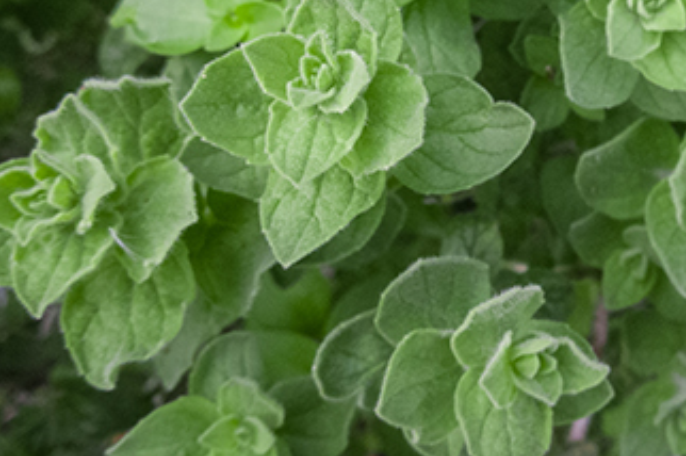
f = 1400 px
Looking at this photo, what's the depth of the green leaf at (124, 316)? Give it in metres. About 0.180 m.
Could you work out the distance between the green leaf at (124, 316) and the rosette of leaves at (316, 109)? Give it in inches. About 1.5 in.
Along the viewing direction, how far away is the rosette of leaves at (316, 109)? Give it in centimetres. About 16.9 cm.
